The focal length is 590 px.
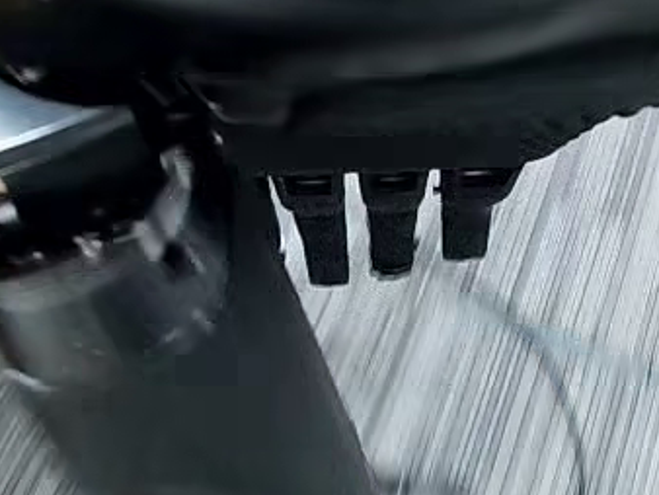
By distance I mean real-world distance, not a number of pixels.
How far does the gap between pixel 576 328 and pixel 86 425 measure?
58.7cm

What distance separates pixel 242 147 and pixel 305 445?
1.60 inches

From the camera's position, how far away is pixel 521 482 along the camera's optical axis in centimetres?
53.3

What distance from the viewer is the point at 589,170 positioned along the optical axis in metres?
0.643

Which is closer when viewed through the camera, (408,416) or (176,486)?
(176,486)

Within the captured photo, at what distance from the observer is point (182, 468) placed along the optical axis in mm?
70

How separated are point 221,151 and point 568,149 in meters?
0.649

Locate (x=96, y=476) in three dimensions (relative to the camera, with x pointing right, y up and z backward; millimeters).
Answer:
(-29, -28, -70)

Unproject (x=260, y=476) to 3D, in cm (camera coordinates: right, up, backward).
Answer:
(-0.9, -3.0, -7.5)

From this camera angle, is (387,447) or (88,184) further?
(387,447)

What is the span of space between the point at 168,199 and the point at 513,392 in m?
0.555

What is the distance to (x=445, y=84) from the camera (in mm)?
63

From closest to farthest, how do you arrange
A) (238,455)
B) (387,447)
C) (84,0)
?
1. (84,0)
2. (238,455)
3. (387,447)

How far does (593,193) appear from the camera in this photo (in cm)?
63.3

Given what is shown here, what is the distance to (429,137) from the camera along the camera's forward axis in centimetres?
7.2

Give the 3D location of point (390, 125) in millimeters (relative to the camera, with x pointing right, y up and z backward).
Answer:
(7, 14, -69)

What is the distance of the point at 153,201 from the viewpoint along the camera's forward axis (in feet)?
0.208

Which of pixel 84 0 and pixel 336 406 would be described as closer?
pixel 84 0

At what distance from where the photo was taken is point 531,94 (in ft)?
0.212

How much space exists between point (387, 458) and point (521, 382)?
0.498 ft

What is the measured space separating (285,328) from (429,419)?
1.682 feet

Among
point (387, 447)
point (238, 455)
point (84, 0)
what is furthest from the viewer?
point (387, 447)

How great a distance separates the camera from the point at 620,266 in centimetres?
60.4
